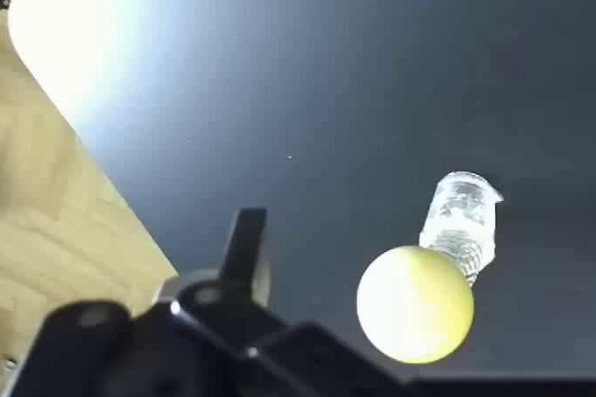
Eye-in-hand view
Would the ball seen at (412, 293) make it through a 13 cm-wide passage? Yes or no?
Yes.
